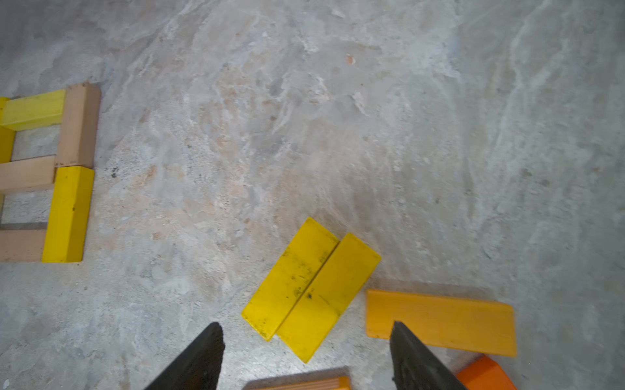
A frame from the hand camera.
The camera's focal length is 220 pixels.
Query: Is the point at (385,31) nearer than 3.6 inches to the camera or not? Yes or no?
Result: no
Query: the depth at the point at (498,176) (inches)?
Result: 6.6
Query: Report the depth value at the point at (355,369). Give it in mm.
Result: 164
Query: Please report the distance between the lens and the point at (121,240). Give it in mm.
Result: 216
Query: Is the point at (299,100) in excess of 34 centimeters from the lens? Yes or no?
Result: no
